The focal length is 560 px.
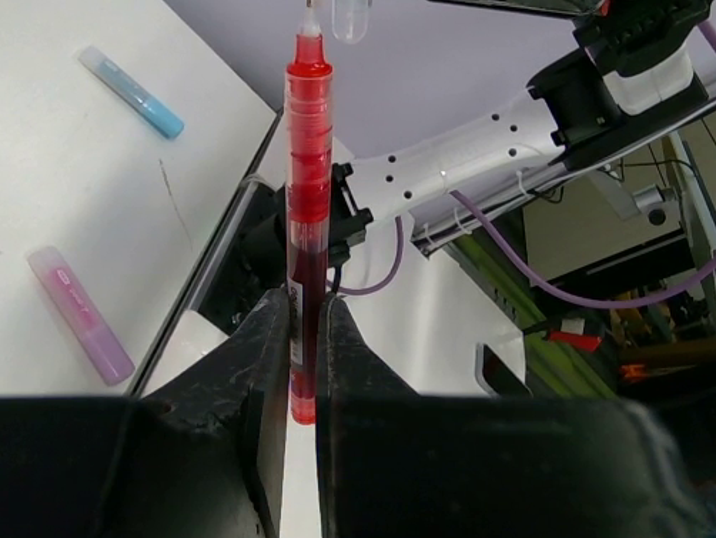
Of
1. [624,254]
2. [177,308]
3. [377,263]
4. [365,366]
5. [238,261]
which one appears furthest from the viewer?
[624,254]

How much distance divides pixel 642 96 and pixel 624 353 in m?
4.18

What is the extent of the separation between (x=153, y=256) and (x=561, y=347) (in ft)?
11.31

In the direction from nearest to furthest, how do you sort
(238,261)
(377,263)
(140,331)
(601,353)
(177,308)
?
(140,331) → (177,308) → (238,261) → (377,263) → (601,353)

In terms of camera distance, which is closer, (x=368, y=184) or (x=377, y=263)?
(x=368, y=184)

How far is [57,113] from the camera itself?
48.0 cm

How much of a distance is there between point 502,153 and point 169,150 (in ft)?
1.09

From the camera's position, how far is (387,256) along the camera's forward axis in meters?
0.81

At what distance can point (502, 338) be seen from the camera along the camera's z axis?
38.69 inches

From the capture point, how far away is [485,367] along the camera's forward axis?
2.860 ft

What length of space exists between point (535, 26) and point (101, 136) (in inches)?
20.02

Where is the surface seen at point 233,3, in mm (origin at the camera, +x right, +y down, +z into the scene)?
(-159, -339, 692)

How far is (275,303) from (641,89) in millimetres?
419

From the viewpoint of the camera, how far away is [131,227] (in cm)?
49.5

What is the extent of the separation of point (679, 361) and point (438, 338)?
12.296 ft

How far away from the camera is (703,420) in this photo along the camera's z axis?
3.52m

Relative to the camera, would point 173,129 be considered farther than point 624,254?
No

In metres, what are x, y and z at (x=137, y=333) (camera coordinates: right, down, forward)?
(-0.184, 0.054, 0.460)

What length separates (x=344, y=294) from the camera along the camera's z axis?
69.1 centimetres

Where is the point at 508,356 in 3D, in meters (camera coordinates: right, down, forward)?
(0.254, 0.147, 0.971)

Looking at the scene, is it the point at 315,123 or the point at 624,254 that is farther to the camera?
the point at 624,254

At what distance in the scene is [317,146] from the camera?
0.11 metres

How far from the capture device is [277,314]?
0.12m
